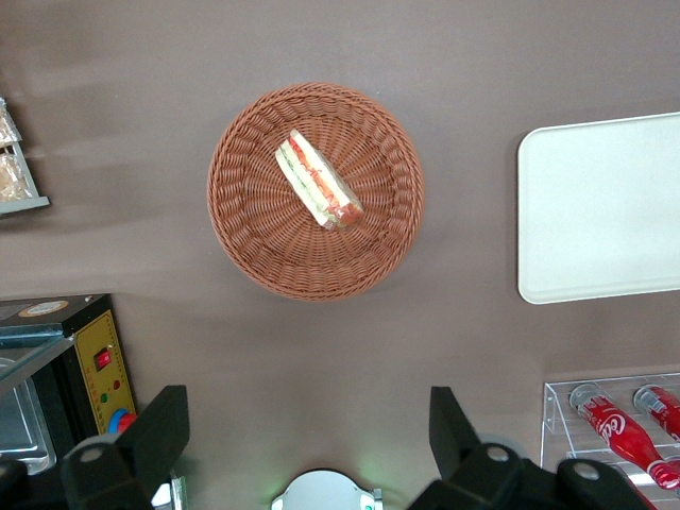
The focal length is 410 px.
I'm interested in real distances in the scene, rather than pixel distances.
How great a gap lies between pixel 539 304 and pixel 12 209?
784 mm

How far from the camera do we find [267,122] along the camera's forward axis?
0.56 meters

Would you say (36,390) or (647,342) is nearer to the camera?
(36,390)

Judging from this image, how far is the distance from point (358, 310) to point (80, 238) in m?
0.44

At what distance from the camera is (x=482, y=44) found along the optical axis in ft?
1.81

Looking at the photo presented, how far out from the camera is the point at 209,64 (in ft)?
1.85

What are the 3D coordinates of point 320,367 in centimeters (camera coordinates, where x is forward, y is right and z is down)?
(68.4, -3.7, 17.7)

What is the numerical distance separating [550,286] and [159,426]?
64.3 centimetres

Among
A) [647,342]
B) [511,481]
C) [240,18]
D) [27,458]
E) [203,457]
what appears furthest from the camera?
[203,457]

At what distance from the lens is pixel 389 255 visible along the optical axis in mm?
583

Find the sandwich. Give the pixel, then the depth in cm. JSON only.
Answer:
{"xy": [319, 180], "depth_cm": 49.9}

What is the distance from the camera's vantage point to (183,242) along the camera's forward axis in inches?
24.80

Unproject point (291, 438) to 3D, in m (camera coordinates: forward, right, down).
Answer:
(0.723, -0.090, 0.313)

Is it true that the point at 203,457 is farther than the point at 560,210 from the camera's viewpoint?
Yes

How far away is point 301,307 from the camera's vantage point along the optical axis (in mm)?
657

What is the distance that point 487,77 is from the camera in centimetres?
56.4

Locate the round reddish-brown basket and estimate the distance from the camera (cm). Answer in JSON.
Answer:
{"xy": [255, 228], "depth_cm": 60.9}

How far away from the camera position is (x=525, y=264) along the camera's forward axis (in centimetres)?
63.3

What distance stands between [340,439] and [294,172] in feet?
1.55
